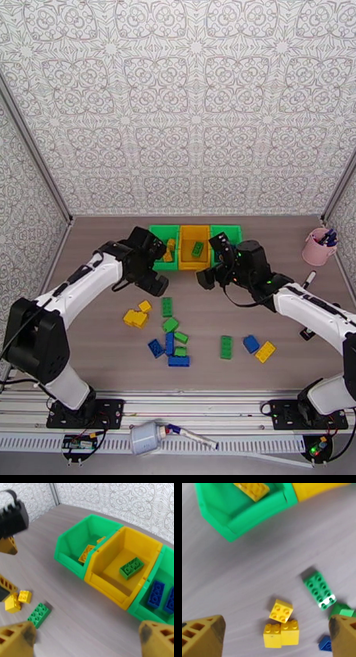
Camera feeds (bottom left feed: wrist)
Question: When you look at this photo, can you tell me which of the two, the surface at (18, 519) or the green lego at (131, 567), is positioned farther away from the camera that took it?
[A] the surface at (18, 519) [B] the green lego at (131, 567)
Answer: [B]

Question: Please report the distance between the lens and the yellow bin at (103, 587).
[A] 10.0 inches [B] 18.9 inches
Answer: [A]

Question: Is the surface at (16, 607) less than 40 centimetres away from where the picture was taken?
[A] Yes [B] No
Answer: [A]

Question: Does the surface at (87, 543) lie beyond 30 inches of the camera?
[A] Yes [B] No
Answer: [B]

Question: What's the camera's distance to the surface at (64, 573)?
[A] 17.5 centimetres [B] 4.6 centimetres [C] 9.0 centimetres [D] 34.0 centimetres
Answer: [D]

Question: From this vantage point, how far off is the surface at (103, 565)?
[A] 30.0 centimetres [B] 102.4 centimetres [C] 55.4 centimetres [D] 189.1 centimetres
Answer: [A]

